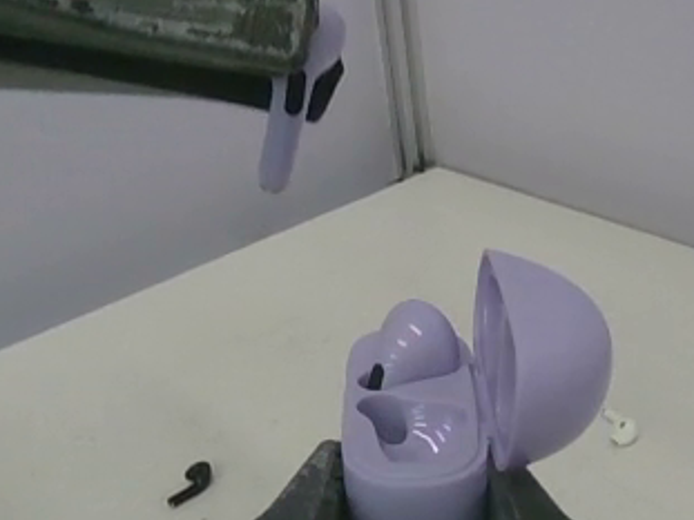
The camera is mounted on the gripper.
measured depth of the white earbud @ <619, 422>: 47.9 centimeters
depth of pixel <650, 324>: 57.4 centimeters
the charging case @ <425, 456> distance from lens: 11.7 centimeters
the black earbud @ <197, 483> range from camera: 48.9 centimeters
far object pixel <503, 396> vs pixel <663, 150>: pixel <663, 150>
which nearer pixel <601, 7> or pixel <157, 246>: pixel <601, 7>
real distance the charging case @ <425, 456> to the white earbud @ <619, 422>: 39.6 centimeters
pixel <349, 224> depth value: 79.9 centimeters
